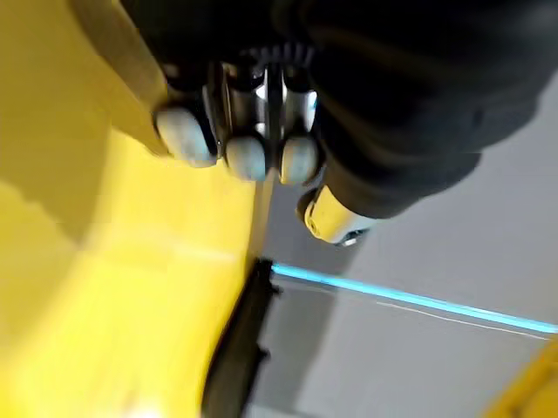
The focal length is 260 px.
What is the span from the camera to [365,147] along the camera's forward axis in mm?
60

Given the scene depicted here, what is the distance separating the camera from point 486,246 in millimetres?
802

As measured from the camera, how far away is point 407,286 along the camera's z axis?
2.883 ft

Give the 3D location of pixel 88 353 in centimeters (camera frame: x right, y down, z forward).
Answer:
(-8.3, 5.8, 11.1)

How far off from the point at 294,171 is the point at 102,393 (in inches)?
5.41

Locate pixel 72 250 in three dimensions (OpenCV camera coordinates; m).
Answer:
(-0.076, 0.012, 0.094)

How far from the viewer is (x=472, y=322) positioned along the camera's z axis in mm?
914

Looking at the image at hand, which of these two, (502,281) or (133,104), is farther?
(502,281)

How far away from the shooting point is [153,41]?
0.215 feet

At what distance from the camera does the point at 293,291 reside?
35.99 inches

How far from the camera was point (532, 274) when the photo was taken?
0.831 meters

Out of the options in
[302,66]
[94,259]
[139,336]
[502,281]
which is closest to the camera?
[302,66]

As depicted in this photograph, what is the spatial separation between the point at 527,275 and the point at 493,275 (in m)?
0.107

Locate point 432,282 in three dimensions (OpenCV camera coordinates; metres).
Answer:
(0.480, 0.217, 0.867)

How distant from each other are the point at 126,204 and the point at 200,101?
6.2 centimetres

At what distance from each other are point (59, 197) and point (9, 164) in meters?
0.017

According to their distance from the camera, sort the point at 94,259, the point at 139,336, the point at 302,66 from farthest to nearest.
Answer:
1. the point at 139,336
2. the point at 94,259
3. the point at 302,66

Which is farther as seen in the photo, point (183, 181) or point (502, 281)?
point (502, 281)

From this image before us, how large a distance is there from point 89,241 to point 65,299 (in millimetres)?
22

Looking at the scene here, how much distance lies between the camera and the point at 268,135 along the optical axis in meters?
0.098

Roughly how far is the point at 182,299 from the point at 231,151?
14.0 cm

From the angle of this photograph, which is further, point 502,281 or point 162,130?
point 502,281

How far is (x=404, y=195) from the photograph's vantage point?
67 mm
